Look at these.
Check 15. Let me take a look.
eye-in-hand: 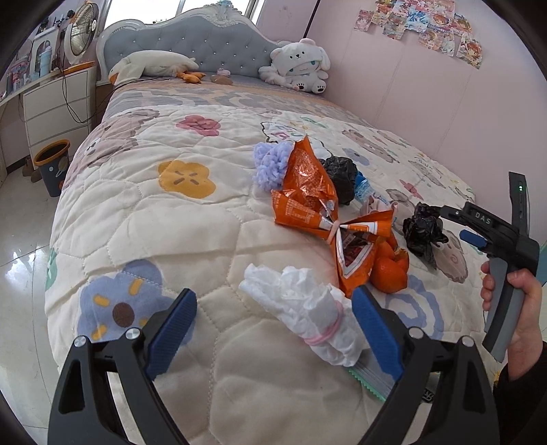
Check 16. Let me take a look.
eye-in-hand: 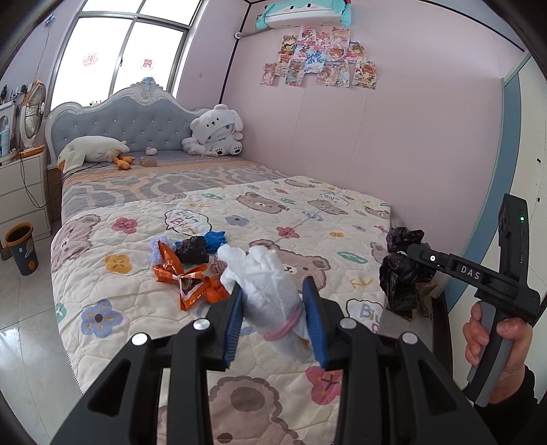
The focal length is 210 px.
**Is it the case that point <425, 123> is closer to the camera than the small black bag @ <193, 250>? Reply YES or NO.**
NO.

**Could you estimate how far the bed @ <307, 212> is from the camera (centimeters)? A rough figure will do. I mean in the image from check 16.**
97 centimetres, roughly.

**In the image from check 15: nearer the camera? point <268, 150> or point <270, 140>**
Should be point <268, 150>.

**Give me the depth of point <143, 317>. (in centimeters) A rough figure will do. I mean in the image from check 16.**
It's about 27 centimetres away.

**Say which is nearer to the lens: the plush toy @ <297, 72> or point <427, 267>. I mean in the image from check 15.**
Point <427, 267> is closer.

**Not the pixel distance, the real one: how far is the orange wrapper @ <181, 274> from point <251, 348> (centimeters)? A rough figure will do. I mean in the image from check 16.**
Approximately 19 centimetres.

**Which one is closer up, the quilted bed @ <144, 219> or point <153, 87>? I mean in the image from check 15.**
The quilted bed @ <144, 219> is closer to the camera.

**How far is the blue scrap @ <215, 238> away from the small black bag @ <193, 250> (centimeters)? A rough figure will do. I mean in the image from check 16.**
Looks like 11 centimetres.

